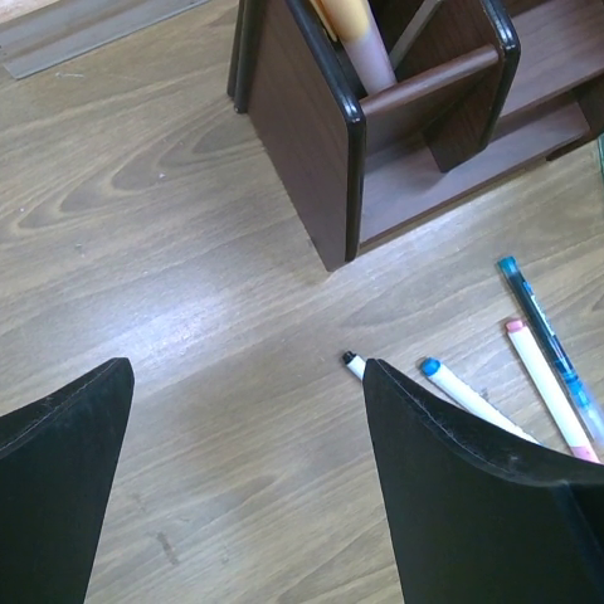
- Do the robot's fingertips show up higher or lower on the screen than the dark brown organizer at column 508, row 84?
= lower
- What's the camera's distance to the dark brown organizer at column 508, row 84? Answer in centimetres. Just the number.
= 22
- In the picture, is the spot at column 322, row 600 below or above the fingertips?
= below
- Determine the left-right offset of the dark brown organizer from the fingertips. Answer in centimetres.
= 11 to the right
